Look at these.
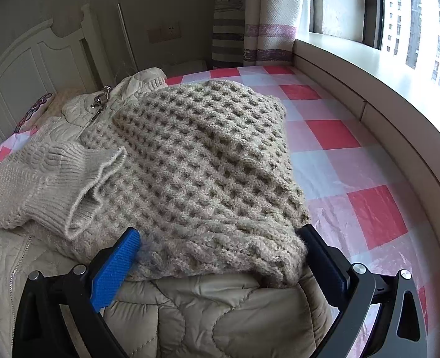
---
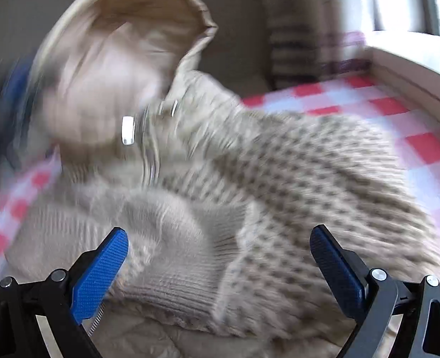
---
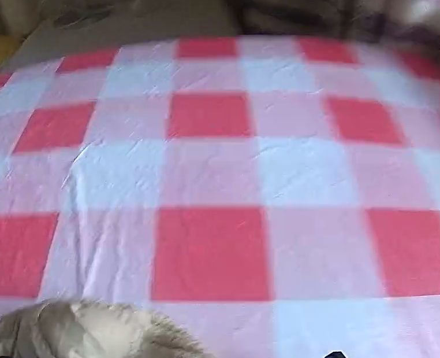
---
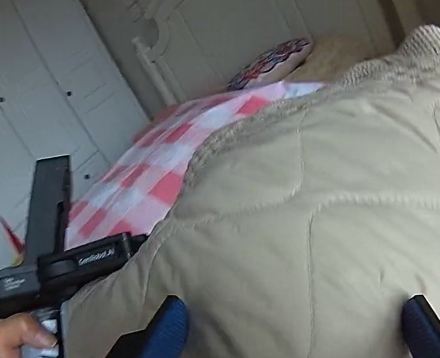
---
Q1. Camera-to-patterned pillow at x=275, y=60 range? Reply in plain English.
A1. It's roughly 44.5 inches from the lens.

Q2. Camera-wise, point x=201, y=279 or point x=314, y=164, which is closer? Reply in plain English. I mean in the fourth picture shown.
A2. That would be point x=201, y=279.

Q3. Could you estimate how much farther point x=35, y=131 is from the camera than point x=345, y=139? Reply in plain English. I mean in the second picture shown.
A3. Roughly 42.4 inches farther from the camera.

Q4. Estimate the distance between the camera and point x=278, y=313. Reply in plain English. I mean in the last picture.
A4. Depth: 4.1 inches.

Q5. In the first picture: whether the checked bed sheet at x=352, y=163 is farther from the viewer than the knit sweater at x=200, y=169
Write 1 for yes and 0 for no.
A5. 1

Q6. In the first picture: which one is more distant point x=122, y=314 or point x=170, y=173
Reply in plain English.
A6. Point x=170, y=173 is farther.

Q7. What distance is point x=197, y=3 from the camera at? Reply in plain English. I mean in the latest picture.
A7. The depth is 63.2 inches.

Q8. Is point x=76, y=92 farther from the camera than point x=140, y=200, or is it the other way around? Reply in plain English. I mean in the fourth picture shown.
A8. Point x=76, y=92 is more distant.

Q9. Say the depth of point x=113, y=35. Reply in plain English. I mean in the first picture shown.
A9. Approximately 27.8 inches.

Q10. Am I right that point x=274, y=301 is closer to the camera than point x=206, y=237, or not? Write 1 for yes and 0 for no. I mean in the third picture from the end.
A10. 1

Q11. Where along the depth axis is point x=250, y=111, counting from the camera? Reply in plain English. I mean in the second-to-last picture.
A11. Around 9.9 inches.

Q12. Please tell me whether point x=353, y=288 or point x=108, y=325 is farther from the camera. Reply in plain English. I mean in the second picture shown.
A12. The farther one is point x=108, y=325.

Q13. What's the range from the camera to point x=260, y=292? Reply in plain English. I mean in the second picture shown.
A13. Somewhere near 5.3 inches.

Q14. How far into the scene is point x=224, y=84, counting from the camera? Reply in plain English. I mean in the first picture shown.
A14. 6.3 inches from the camera.

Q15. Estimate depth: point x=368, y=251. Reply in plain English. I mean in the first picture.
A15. About 4.3 inches.

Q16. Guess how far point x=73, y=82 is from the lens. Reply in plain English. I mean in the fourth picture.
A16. Around 91.2 inches.

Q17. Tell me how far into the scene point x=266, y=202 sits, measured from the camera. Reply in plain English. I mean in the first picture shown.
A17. 4.4 inches or so.

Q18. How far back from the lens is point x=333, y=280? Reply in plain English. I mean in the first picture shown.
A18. It's roughly 2.5 inches from the lens.

